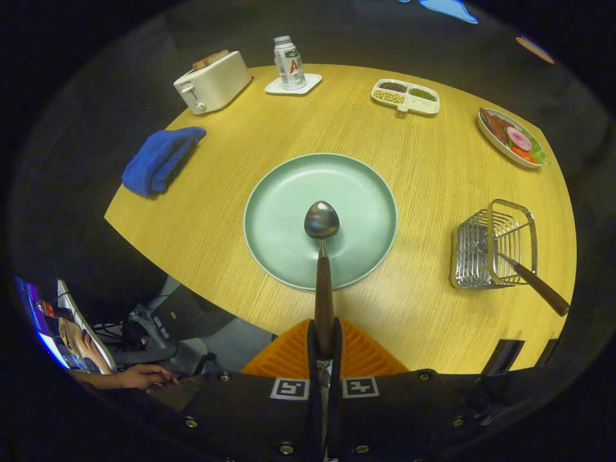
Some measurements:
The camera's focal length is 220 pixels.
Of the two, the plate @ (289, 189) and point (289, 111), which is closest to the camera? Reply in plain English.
The plate @ (289, 189) is closest.
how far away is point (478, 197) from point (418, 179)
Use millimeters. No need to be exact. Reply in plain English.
114 millimetres or so.
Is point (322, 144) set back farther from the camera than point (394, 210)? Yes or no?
yes
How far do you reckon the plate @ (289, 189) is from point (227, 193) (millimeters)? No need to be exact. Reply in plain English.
Somewhere around 113 millimetres.
